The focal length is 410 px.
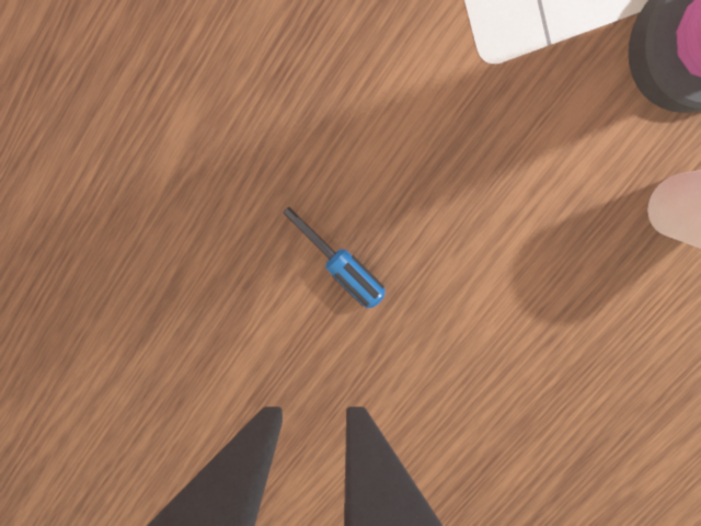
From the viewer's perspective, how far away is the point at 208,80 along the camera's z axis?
29.2 cm

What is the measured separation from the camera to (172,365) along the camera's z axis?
0.339 meters

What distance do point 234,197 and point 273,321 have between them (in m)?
0.102

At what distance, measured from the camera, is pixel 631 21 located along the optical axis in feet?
0.901

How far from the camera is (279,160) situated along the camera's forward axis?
0.302 meters

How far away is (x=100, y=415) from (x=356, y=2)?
1.269 feet

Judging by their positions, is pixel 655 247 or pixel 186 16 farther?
pixel 655 247

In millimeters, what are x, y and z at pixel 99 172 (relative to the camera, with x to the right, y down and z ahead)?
(-190, -68, 308)

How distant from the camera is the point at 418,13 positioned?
0.278m

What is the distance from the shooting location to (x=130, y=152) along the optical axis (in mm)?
304

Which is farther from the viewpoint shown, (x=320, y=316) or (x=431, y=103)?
(x=320, y=316)

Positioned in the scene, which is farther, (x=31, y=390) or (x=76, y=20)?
(x=31, y=390)

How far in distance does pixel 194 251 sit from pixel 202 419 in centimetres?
14.6

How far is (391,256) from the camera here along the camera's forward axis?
314mm

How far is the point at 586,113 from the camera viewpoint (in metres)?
0.288

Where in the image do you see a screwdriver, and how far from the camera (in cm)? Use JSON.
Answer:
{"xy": [343, 266], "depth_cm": 29.5}

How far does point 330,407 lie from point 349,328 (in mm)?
72

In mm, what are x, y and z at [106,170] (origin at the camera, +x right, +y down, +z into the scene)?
(-184, -70, 308)
